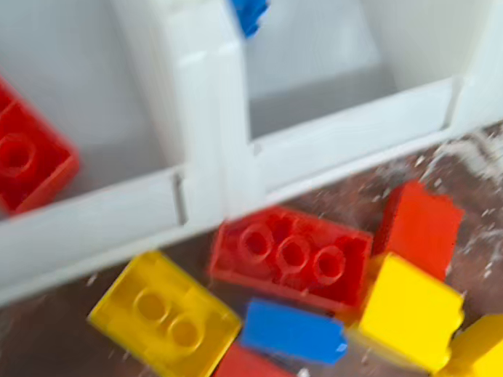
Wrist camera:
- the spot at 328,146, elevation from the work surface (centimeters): 4.1
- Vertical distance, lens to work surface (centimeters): 21.2
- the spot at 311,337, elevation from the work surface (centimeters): 3.2
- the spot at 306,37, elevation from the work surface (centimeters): 0.0
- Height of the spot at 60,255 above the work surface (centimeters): 3.6
